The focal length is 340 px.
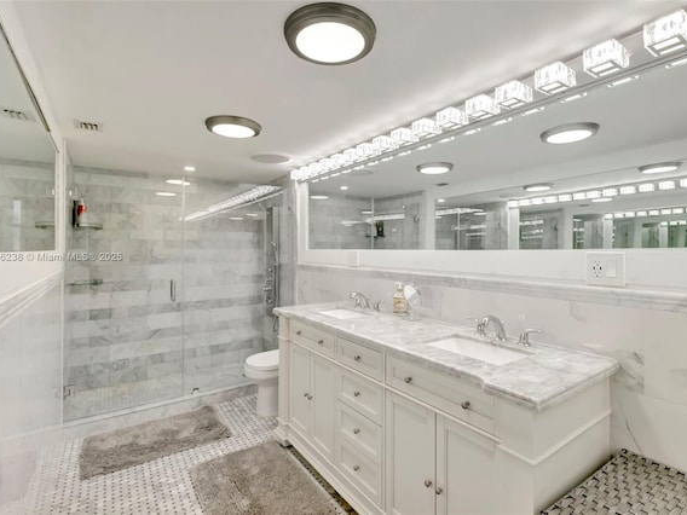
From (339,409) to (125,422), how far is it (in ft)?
6.75

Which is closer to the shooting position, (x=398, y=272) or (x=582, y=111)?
(x=582, y=111)

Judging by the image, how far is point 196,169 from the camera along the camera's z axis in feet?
11.0

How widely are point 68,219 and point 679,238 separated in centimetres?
388

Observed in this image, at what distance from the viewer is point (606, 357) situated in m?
1.28

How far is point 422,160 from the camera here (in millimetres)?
2102

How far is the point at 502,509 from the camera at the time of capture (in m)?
1.06

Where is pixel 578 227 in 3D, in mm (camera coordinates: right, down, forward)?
(1000, -125, 1404)

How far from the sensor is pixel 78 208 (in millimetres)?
3096

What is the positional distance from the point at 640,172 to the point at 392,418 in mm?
1415

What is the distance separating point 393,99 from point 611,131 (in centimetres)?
97

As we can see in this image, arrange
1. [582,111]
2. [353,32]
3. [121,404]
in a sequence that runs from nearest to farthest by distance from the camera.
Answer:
[353,32] < [582,111] < [121,404]

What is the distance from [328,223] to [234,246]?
1391 millimetres

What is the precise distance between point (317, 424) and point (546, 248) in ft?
5.38

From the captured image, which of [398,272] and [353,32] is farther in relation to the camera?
[398,272]

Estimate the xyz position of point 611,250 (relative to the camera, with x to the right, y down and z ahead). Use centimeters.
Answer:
(106, -3, 130)

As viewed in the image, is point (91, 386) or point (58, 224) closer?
point (58, 224)

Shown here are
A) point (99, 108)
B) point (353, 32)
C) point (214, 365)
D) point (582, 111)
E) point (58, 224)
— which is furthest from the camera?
point (214, 365)

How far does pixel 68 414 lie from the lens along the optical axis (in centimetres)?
278

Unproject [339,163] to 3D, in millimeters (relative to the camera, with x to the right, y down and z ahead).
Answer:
(-28, -737, 2669)

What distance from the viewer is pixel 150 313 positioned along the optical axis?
138 inches

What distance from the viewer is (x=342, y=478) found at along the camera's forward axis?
6.16ft

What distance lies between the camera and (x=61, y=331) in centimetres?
260
